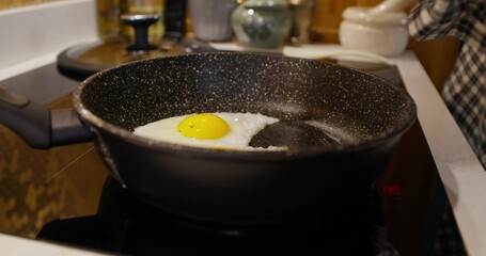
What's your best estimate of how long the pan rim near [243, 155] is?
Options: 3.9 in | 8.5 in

8.5 in

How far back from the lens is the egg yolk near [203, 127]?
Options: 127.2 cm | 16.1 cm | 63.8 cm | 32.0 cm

63.8 cm

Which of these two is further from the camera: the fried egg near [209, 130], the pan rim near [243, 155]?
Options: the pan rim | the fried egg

the fried egg

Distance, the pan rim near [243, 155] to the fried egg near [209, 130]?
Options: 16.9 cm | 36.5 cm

16.9 cm

